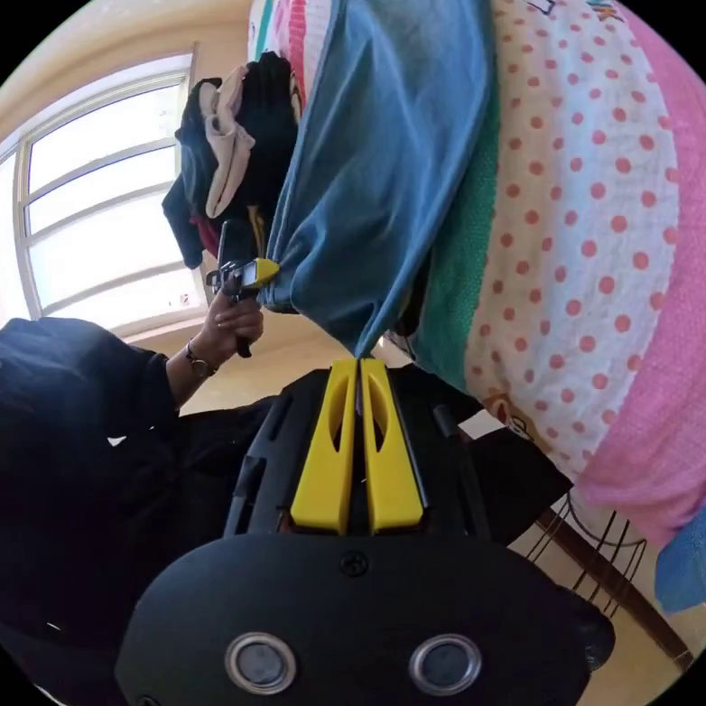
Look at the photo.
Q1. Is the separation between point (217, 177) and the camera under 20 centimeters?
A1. No

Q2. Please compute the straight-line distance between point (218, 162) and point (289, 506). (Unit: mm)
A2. 694 millimeters

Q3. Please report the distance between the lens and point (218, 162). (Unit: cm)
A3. 44.9 centimeters

